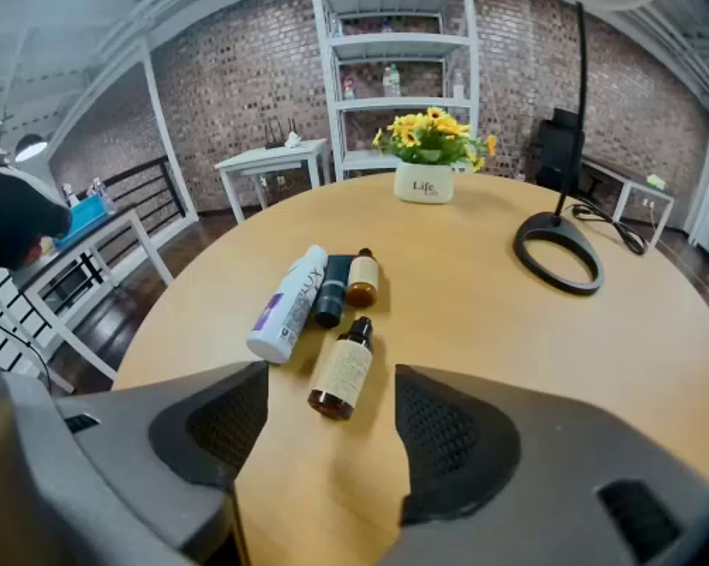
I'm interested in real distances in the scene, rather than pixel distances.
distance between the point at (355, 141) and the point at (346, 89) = 62 cm.
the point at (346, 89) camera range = 118 cm.
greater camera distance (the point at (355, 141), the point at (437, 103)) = The point at (355, 141).
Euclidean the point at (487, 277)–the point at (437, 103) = 144 cm.
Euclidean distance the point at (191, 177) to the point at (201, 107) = 93 cm.
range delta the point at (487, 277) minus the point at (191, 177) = -185 cm.
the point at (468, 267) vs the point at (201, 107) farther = The point at (201, 107).
